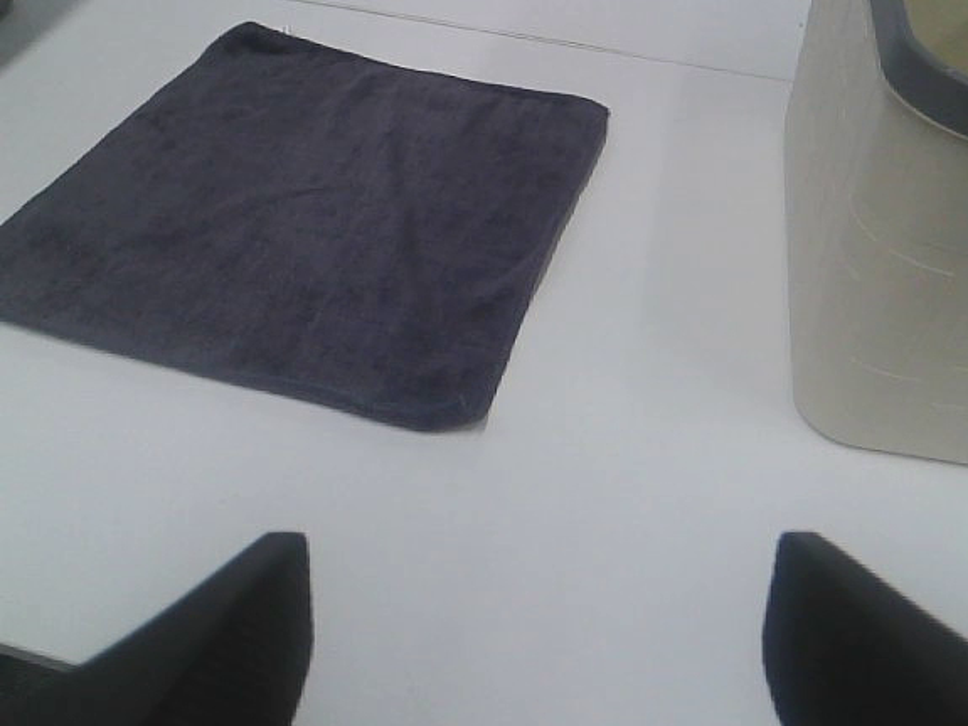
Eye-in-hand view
The straight-line distance between the gripper tips and the beige bin at (x=933, y=117) is 25.7 centimetres.
